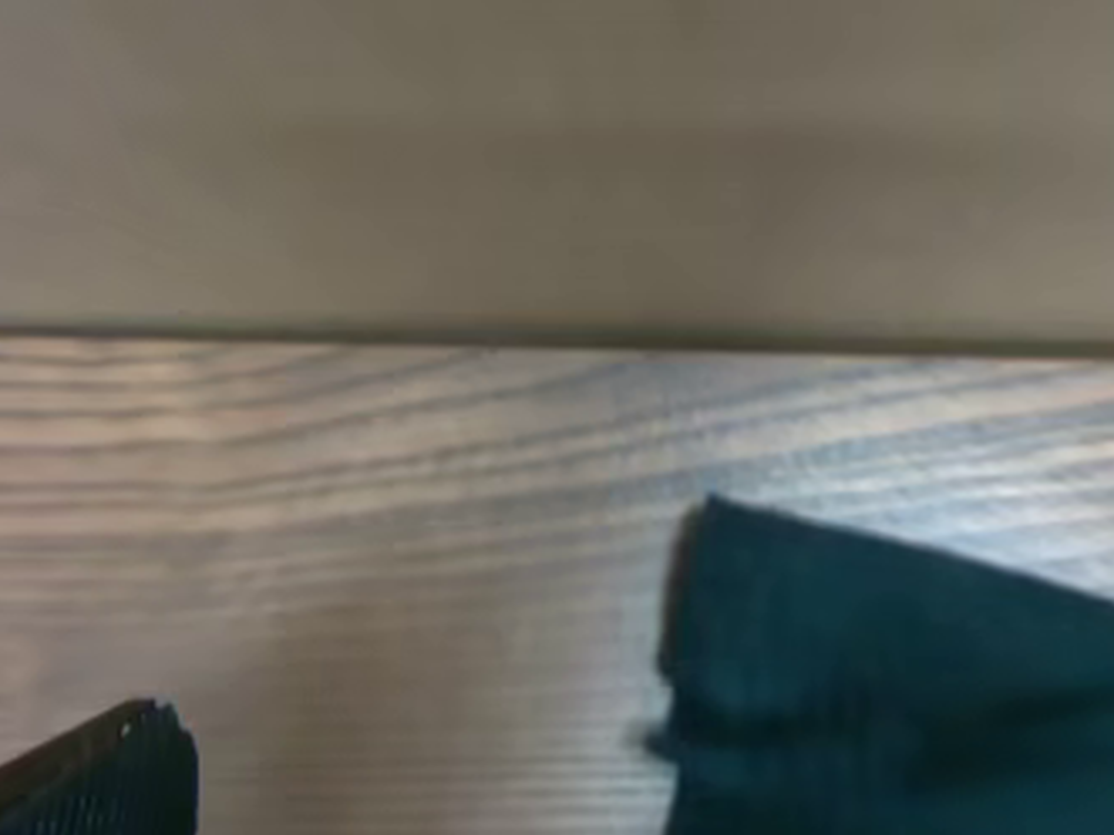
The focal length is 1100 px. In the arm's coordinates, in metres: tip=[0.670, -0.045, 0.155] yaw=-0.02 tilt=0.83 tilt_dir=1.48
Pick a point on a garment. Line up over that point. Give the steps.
Garment: at (954, 735)
Spot straight below the gripper: (665, 787)
Gap right in the image ≈ 0.061 m
Gap up in the image ≈ 0.011 m
Image right, in the arm's axes = (cos(yaw), sin(yaw)) = (cos(-0.02), sin(-0.02)) = (1.000, -0.020)
Image up, in the arm's axes = (-sin(yaw), cos(yaw)) = (0.020, 1.000)
Move = gap right · image right + gap up · image up = 0.061 · (1.000, -0.020) + 0.011 · (0.020, 1.000) = (0.061, 0.010) m
Target = tip + move = (0.670, -0.045) + (0.061, 0.010) = (0.731, -0.035) m
Distance to move = √(0.061² + 0.010²) = 0.062 m
Lined up before the move (within 0.02 m)? 0.062 ≥ 0.02, so no
